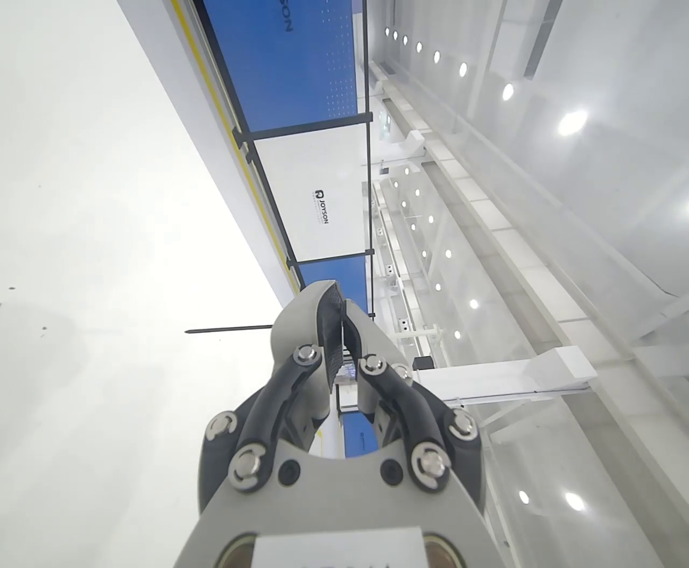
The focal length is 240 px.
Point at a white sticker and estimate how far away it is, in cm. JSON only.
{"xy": [388, 547], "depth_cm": 4.7}
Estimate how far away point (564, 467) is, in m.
3.076
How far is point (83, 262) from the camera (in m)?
0.182
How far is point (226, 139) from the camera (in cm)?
170.8
